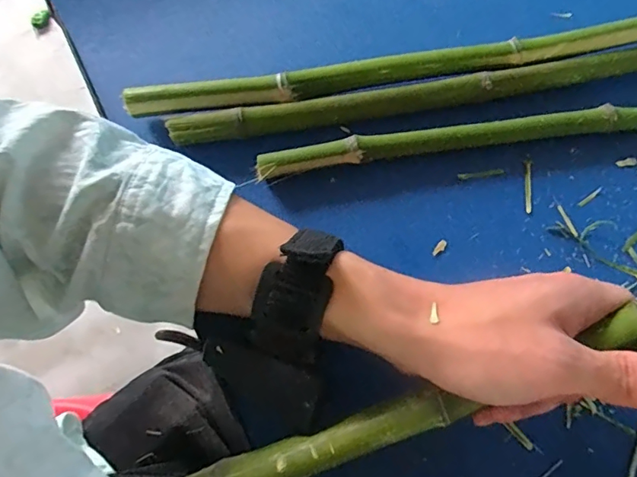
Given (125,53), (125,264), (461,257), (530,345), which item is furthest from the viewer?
(125,53)

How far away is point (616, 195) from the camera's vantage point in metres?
0.313

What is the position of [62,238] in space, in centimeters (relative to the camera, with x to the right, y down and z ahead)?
(-12.6, -0.2, 25.2)

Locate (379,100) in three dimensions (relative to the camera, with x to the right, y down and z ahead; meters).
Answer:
(0.045, -0.102, 0.332)

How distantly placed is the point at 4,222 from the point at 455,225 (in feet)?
0.832

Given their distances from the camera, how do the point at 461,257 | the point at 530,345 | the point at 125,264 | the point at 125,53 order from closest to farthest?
the point at 530,345 < the point at 125,264 < the point at 461,257 < the point at 125,53

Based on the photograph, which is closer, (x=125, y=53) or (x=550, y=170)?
(x=550, y=170)

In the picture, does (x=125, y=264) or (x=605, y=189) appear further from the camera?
(x=605, y=189)

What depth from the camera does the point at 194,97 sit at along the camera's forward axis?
333mm

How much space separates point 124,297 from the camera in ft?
0.875

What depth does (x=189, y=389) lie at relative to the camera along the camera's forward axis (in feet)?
1.816

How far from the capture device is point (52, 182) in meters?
0.254

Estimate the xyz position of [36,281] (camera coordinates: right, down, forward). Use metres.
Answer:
(-0.161, 0.023, 0.297)

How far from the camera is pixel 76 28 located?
0.384 metres

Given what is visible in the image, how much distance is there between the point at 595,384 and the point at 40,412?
15.72 inches

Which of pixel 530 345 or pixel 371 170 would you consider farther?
pixel 371 170

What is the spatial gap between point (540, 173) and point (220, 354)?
0.798ft

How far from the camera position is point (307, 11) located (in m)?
0.379

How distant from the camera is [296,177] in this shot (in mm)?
324

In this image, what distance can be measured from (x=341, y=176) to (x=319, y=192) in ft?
0.062

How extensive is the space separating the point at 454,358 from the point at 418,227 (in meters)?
0.119

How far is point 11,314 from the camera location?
0.286 meters

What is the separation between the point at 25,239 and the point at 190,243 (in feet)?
0.263
